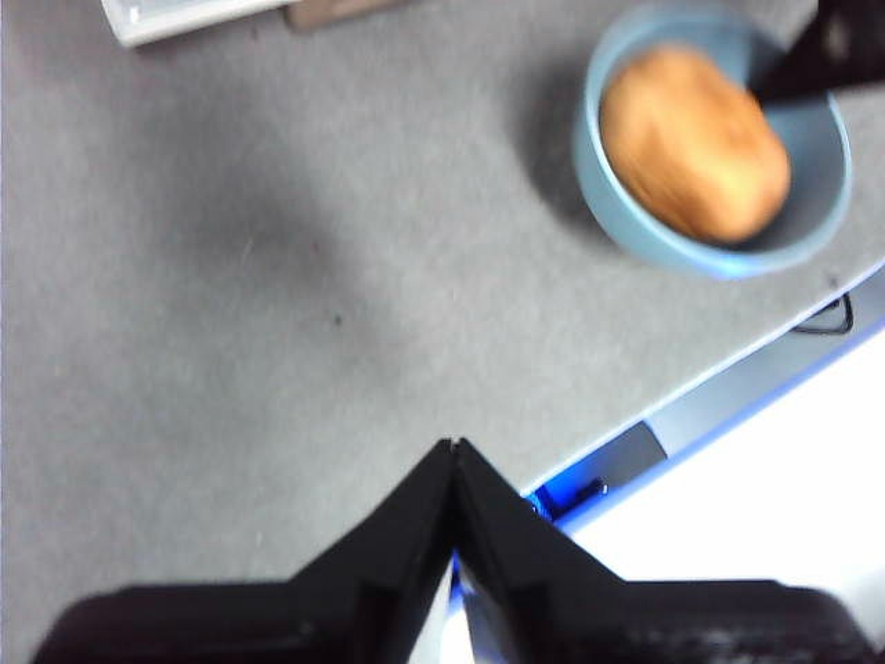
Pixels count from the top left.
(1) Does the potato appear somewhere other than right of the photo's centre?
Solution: no
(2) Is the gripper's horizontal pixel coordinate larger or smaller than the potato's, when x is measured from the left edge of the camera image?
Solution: smaller
